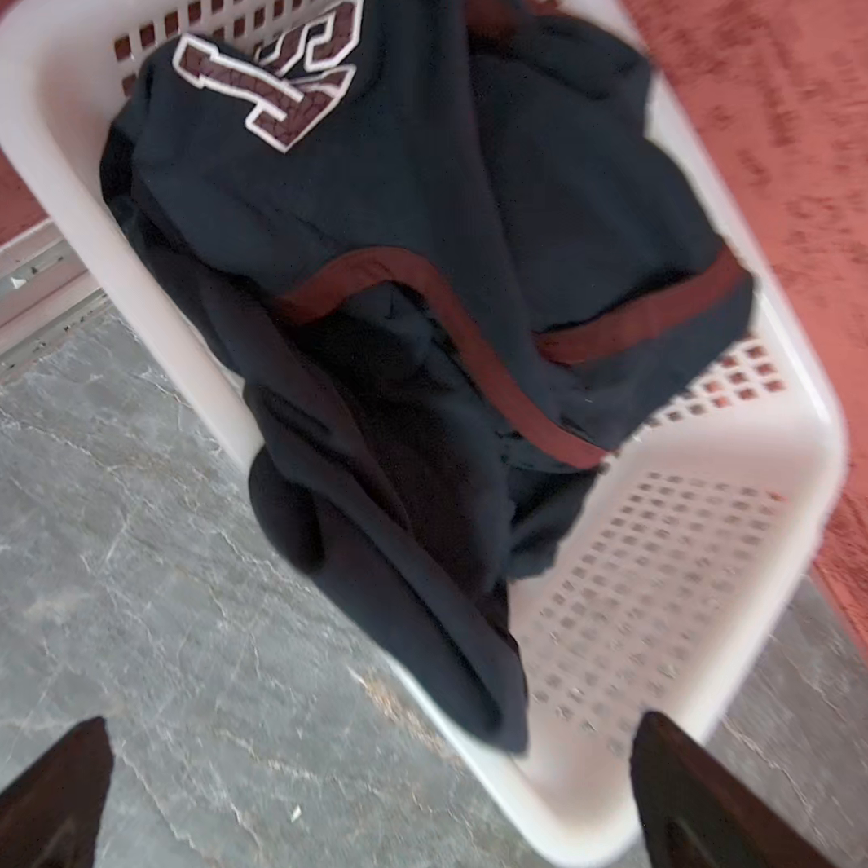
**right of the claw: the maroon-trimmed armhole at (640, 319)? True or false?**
true

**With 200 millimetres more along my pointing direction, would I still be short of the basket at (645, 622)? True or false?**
false

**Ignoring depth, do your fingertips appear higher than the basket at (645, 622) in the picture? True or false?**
false

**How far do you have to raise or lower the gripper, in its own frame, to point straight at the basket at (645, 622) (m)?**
down by 0.113 metres

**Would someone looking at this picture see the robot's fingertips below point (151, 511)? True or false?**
true

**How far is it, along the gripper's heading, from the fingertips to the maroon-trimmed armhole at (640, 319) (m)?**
roughly 0.194 metres

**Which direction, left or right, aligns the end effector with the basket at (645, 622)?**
right

